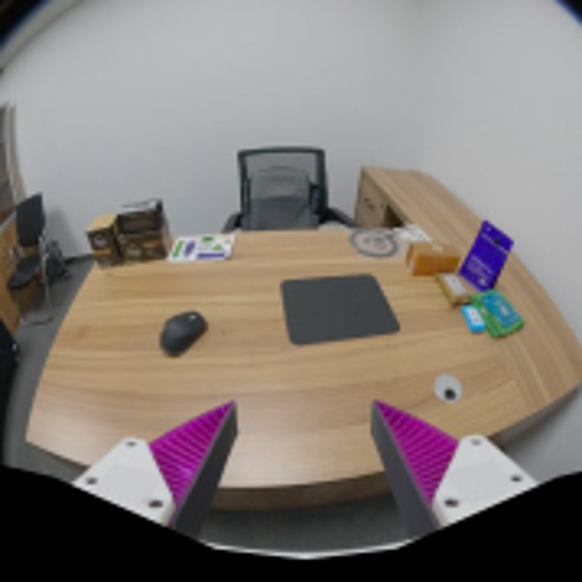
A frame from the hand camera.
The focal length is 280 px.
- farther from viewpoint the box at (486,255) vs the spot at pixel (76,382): The box at (486,255)
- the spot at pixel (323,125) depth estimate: 1635 mm
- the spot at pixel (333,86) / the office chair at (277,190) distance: 953 mm
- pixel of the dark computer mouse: (183,333)
